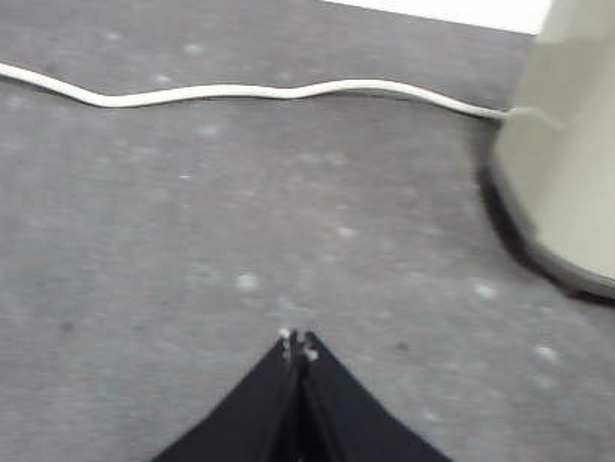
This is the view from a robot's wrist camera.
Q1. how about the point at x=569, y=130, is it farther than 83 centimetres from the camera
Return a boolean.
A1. false

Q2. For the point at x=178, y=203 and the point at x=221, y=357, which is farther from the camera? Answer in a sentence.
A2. In terms of distance to the camera, between the point at x=178, y=203 and the point at x=221, y=357 the larger belongs to the point at x=178, y=203.

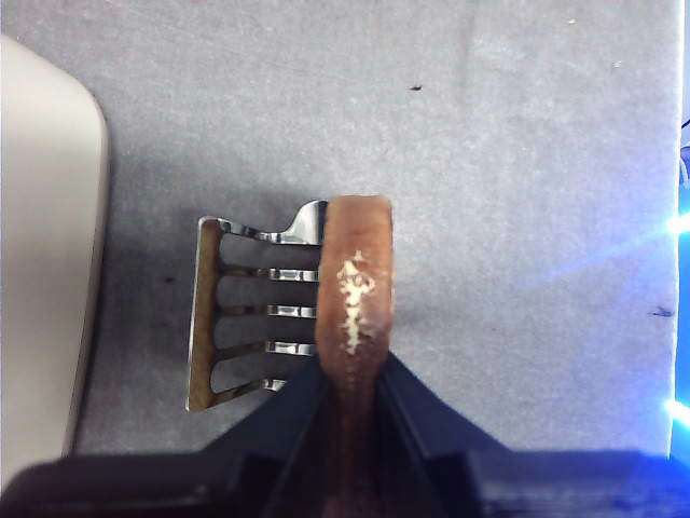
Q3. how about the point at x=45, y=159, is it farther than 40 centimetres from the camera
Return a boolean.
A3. false

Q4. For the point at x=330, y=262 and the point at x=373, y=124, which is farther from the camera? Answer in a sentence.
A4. In terms of distance to the camera, between the point at x=330, y=262 and the point at x=373, y=124 the larger belongs to the point at x=373, y=124.

